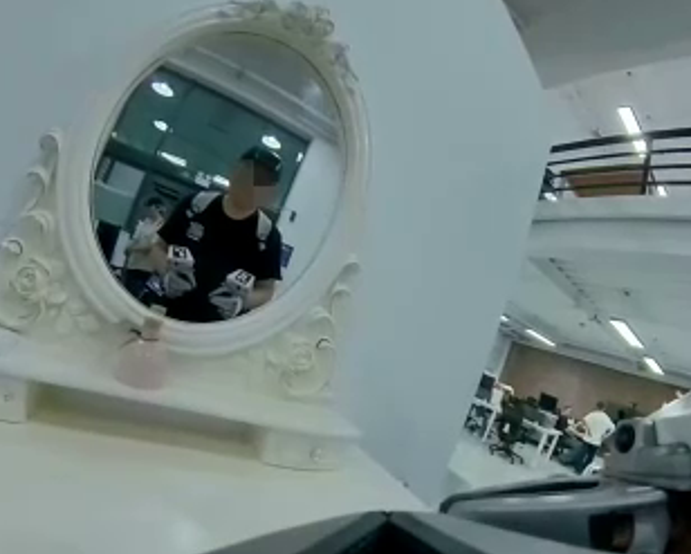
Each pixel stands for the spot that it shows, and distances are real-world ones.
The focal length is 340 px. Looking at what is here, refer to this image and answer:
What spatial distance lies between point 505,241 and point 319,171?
2.083 ft

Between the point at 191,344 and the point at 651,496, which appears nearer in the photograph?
the point at 651,496

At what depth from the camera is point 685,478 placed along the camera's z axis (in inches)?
3.60

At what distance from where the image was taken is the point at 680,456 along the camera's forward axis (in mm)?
100

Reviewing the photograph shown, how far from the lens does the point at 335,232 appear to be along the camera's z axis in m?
0.708

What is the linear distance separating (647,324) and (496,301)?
4.147 m

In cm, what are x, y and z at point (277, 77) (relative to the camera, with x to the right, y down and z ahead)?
(-13.9, -40.1, 65.2)

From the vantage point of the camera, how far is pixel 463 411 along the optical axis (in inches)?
38.13

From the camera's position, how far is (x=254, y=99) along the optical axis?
64.0 centimetres

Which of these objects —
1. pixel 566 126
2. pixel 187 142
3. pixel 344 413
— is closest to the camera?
pixel 187 142

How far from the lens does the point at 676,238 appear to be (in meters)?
1.906

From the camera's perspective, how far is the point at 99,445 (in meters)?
0.404

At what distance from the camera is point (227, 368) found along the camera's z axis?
604mm

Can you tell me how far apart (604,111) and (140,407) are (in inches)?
227.82

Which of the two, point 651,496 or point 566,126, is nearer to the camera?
point 651,496

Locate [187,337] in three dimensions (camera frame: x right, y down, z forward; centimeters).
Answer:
(-27.8, 9.9, 56.6)

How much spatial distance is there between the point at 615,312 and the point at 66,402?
16.349ft

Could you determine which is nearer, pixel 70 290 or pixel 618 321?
pixel 70 290

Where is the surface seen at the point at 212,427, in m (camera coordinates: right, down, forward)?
(-0.252, 0.268, 0.566)

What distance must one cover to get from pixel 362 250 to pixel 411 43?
52.4 centimetres

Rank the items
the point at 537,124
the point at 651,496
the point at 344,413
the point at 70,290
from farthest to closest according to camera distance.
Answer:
the point at 537,124, the point at 344,413, the point at 70,290, the point at 651,496

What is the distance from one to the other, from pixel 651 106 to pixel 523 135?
470.2 centimetres

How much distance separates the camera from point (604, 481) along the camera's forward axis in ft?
0.453
